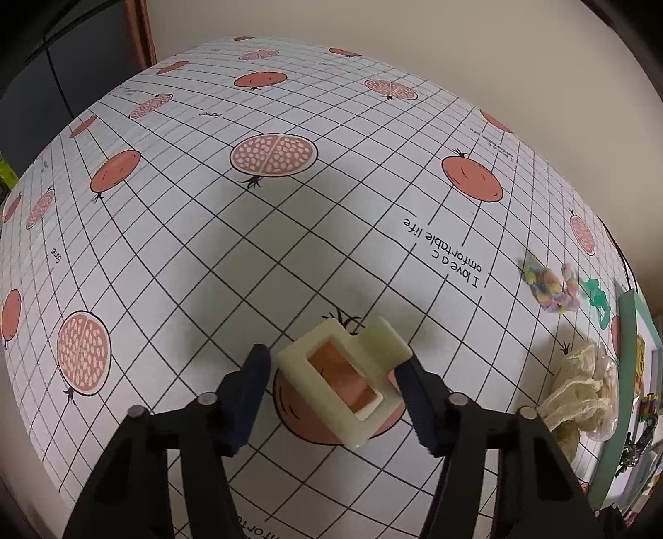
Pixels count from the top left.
Q: Find the depth of pixel column 137, row 392.
A: 10.8 cm
Q: Camera-to-pixel column 480, row 209 range?
A: 18.4 cm
Q: At what distance from the camera does pixel column 468, row 331 appear?
A: 14.1 cm
Q: Report the depth value at pixel column 322, row 287.
A: 14.4 cm
Q: Checking: how far is pixel column 534, row 332 from my camera right now?
A: 14.5 cm
